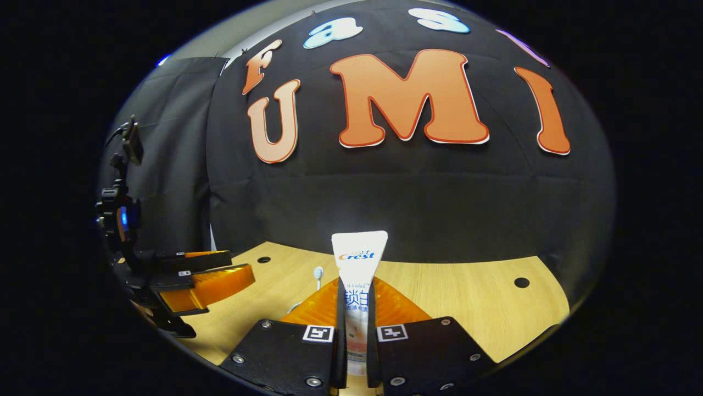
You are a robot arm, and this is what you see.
Guess how far the surface at 280,202 is from the lens. (in centimetres)
58.6
Measure how far the surface at 433,164 and the worktop at 472,297 are from each other. (in centimetres)
39.7
I'm trying to figure out if the surface at 420,213 or the surface at 391,136 is closer to the camera. Which?
surface at 391,136
